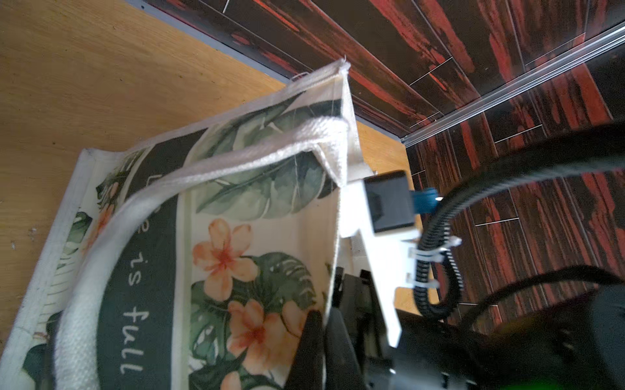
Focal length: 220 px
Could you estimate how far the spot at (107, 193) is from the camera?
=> ~22.1 centimetres.
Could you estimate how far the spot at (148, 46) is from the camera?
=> ~32.9 centimetres.
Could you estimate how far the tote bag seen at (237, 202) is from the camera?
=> ~11.4 centimetres.
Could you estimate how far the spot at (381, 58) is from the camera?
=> ~50.2 centimetres.
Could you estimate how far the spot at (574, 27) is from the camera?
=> ~47.9 centimetres.
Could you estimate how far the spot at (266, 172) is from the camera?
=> ~11.2 centimetres.
